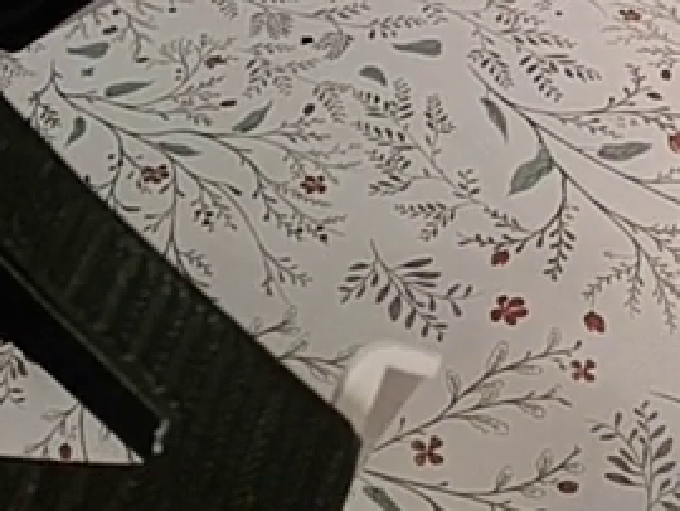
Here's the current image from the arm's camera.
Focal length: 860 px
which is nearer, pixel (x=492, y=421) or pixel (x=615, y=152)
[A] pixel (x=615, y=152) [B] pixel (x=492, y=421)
[B]
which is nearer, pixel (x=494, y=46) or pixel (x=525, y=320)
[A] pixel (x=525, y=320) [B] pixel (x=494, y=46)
[A]
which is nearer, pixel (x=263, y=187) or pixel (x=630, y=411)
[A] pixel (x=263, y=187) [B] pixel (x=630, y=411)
[B]
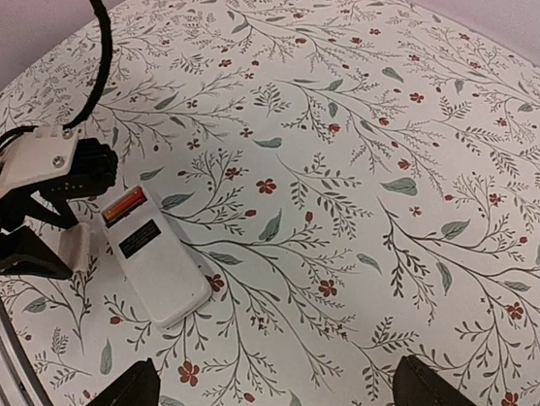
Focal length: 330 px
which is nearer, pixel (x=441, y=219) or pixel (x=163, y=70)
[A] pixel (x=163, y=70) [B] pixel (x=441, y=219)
[B]
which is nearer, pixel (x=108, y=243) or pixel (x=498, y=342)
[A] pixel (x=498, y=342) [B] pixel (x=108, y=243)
[A]
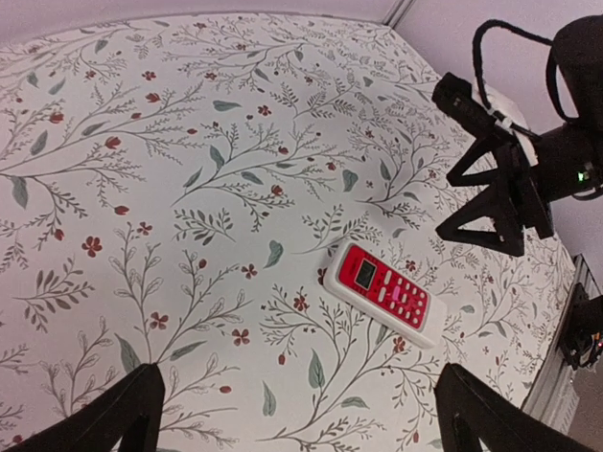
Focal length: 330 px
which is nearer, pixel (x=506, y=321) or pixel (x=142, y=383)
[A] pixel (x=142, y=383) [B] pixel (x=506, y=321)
[A]
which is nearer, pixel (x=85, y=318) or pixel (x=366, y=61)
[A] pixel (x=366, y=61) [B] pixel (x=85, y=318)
[B]
